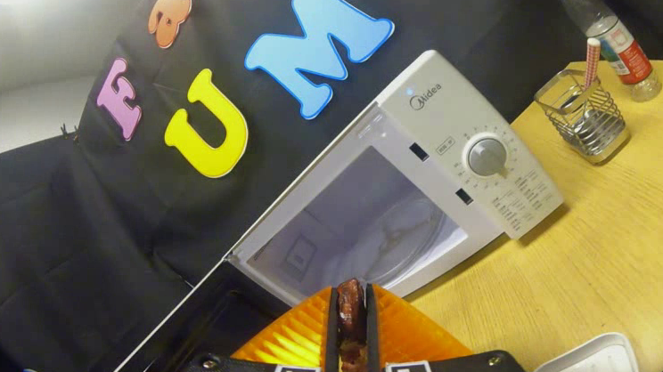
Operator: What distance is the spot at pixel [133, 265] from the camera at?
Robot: 87.7 cm
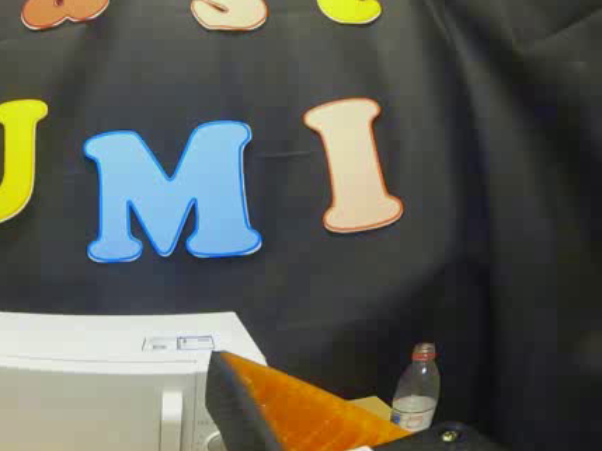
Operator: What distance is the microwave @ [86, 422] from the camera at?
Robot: 39.8 cm
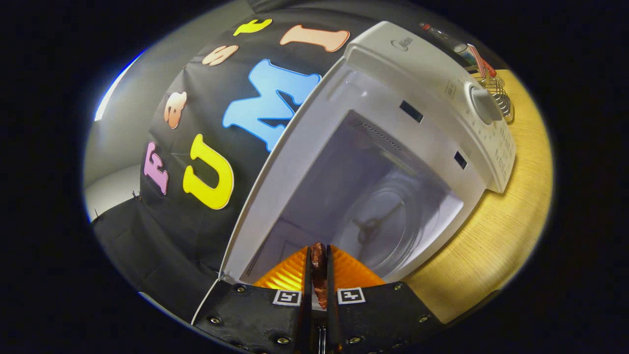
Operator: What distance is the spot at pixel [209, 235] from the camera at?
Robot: 61.9 cm
